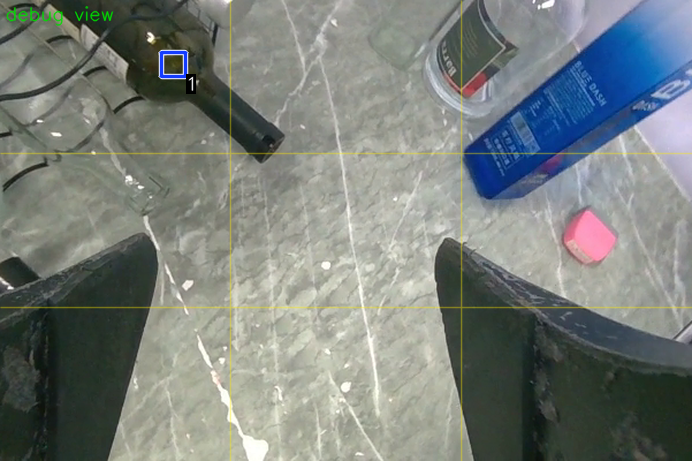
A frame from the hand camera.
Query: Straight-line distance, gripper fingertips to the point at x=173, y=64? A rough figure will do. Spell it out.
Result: Twenty-six centimetres.
